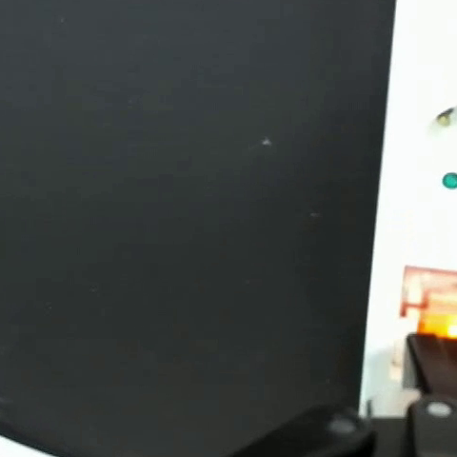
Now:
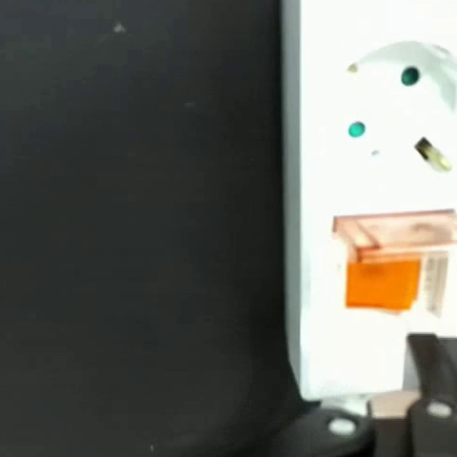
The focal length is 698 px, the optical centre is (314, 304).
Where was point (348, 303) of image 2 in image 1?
hidden
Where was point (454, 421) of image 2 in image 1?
on the gripper
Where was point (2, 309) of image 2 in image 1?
[133, 346]
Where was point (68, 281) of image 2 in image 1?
[190, 337]
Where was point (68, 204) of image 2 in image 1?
[204, 275]
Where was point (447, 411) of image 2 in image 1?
on the gripper
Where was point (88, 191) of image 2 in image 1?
[223, 269]
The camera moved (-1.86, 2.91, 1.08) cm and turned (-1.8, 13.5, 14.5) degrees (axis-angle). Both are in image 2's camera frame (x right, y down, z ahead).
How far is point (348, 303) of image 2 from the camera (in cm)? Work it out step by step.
In image 1: hidden, so can't triangulate
Depth by eye ≈ 18.9 cm
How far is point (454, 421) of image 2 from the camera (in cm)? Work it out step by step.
In image 1: it moves with the camera, so can't triangulate
Depth by eye ≈ 12.5 cm
